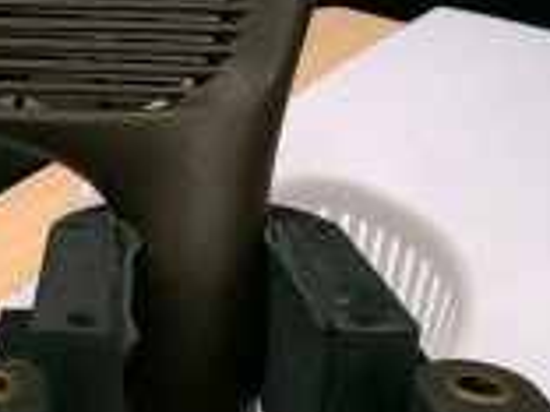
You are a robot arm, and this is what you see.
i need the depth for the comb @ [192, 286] I'd estimate 0.096 m.
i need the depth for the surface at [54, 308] I'd estimate 0.077 m.
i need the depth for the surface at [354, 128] I'd estimate 0.479 m.
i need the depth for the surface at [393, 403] I'd estimate 0.080 m.
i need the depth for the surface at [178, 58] I'd estimate 0.099 m.
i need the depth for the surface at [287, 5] I'd estimate 0.099 m.
